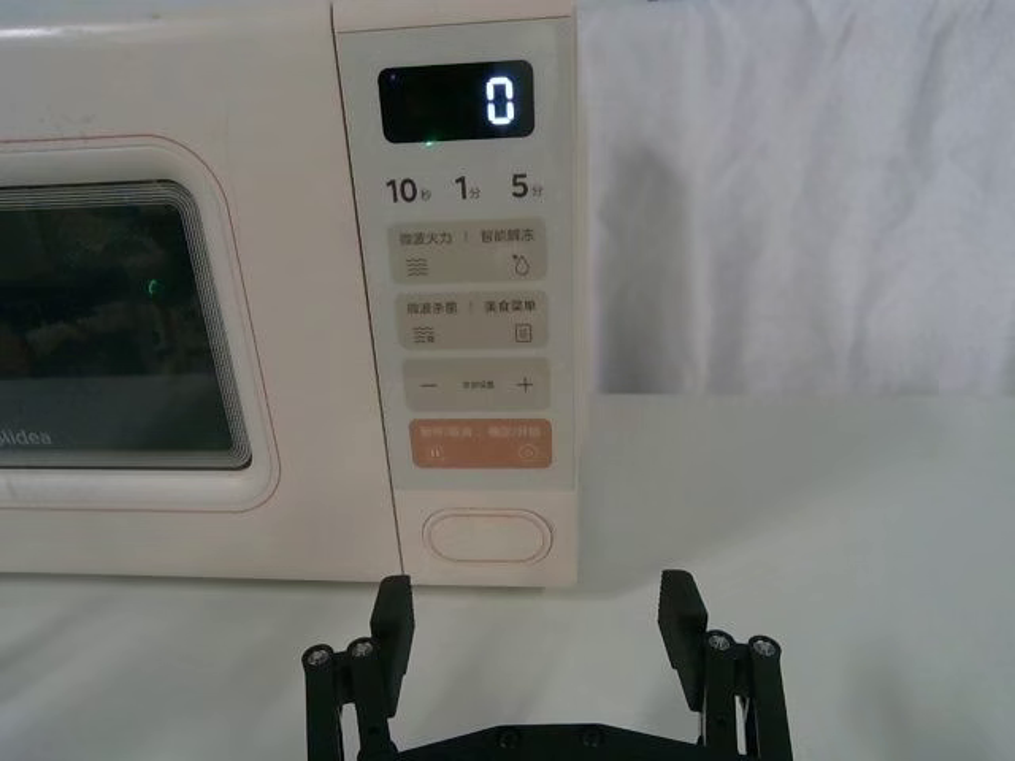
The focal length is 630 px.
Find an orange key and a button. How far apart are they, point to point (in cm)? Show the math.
Orange key: pixel (482, 443), depth ≈ 25.9 cm
Button: pixel (486, 535), depth ≈ 27.8 cm
Offset across the image ≈ 4.3 cm
Depth offset = 27.8 - 25.9 = 1.9 cm
Straight-line distance = √(offset across the image² + depth offset²) = √(4.3² + 1.9²) = 4.7 cm
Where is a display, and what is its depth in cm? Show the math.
Location: (457, 100)
Edge pixels: (381, 107), (533, 98)
Apparent size = √((533 - 381)² + (107 - 98)²) = 152 px
Actual size ≈ 5.2 cm
Depth = focal length × actual size / apparent size = 630 × 5.2 / 152 = 21.6 cm
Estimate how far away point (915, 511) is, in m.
0.353
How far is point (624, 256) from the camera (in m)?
0.561
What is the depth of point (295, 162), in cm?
22.3
